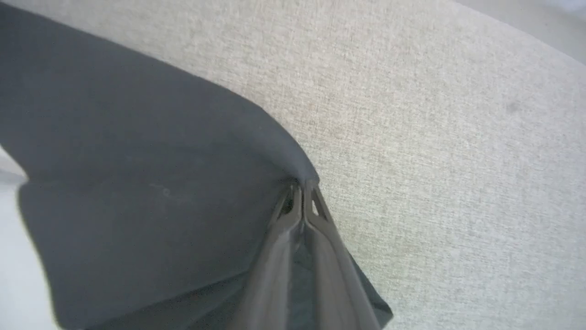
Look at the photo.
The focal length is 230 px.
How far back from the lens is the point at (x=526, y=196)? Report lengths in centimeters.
14.8
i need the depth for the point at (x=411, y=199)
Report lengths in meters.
0.129
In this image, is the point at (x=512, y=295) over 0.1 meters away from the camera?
yes
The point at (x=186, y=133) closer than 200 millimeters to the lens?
yes
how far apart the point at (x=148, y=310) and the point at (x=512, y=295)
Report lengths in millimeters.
213
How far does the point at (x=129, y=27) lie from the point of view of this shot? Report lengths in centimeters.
11.3
